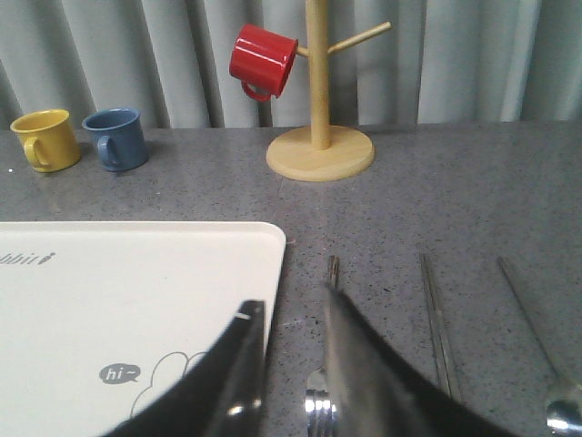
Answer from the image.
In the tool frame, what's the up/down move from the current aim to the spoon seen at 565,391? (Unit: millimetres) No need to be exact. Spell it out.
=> One hundred fifty-five millimetres down
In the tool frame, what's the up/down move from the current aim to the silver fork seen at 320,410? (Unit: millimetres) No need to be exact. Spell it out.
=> One hundred sixty-seven millimetres down
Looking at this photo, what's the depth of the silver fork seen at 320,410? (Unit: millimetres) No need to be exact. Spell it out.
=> Three hundred nine millimetres
